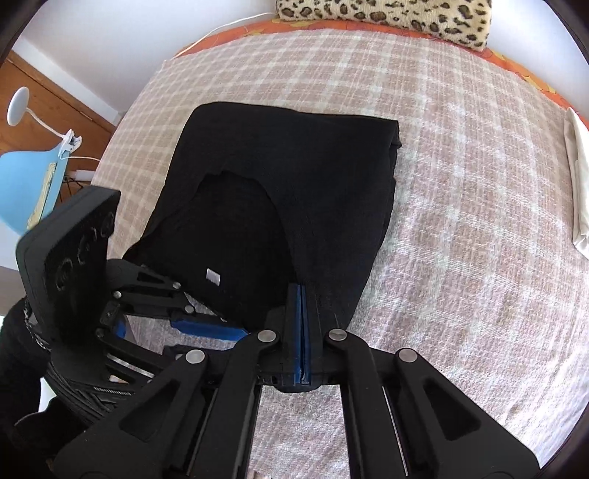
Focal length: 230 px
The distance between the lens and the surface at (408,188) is 16.5 centimetres.
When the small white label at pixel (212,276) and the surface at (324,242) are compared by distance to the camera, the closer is the surface at (324,242).
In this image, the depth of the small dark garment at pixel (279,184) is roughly 17.0 centimetres.
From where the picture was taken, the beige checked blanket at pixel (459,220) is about 14.7 centimetres away.
